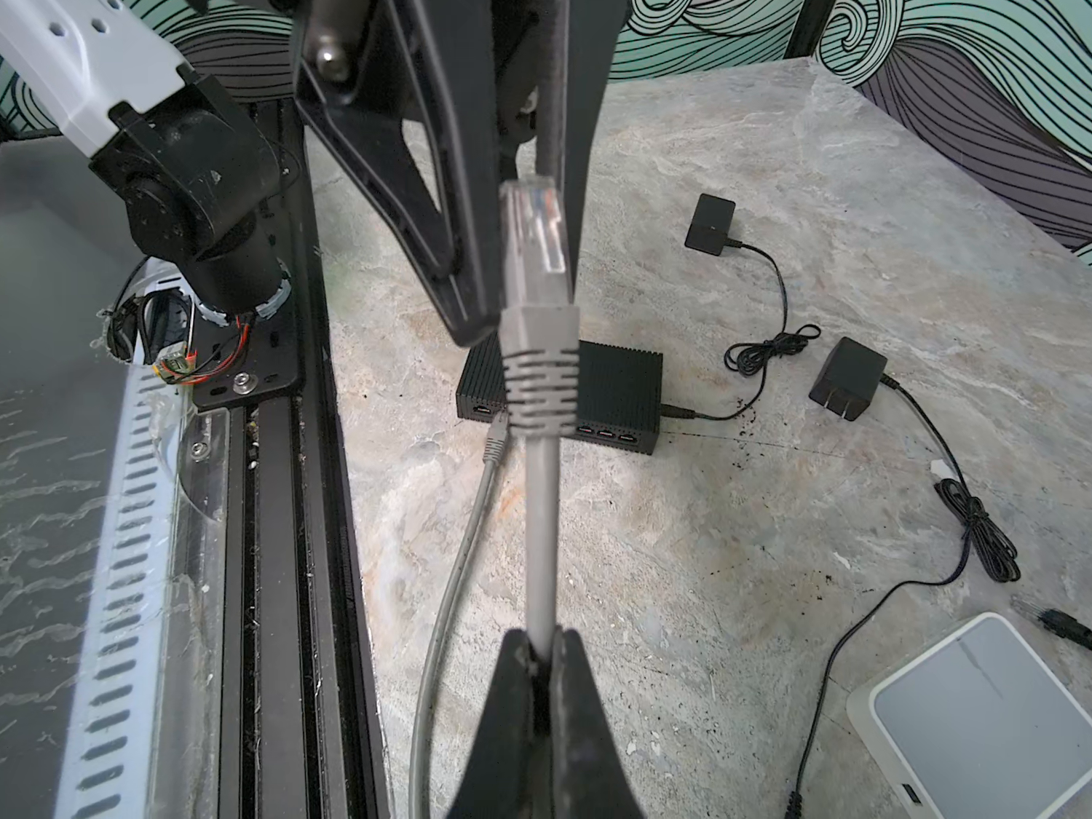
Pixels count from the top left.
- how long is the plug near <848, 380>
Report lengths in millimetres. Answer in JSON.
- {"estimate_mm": 54}
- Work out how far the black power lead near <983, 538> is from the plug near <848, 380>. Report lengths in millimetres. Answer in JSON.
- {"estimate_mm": 119}
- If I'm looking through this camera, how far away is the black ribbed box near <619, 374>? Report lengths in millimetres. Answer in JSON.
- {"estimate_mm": 349}
